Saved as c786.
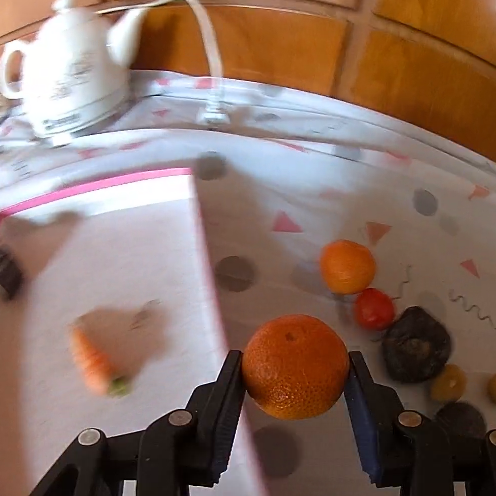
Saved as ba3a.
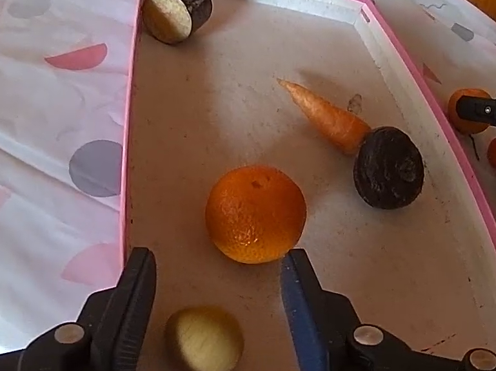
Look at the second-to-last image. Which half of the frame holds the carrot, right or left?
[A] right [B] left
B
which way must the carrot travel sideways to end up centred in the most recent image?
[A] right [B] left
B
